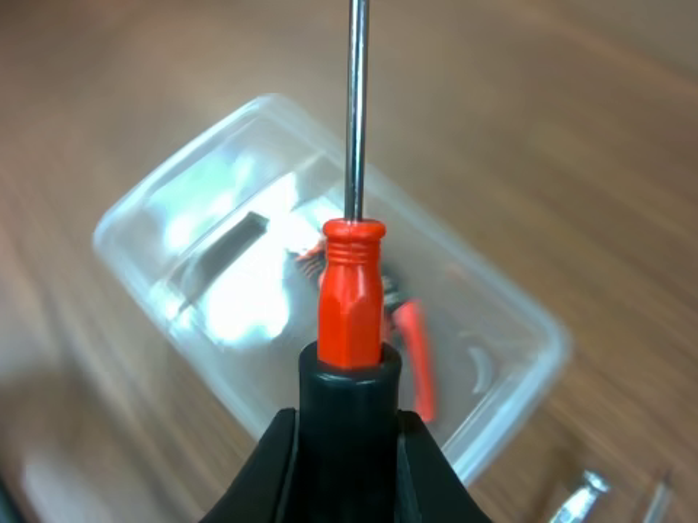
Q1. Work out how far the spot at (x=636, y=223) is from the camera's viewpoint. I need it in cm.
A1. Close to 43.6 cm.

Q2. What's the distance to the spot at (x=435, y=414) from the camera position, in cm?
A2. Approximately 38.1 cm.

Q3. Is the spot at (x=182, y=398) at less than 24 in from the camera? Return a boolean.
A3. true

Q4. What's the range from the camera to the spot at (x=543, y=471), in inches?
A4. I'd say 14.1 in.

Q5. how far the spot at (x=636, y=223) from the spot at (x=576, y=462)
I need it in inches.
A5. approx 8.9 in

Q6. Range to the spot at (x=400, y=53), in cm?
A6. 55.1 cm, roughly.

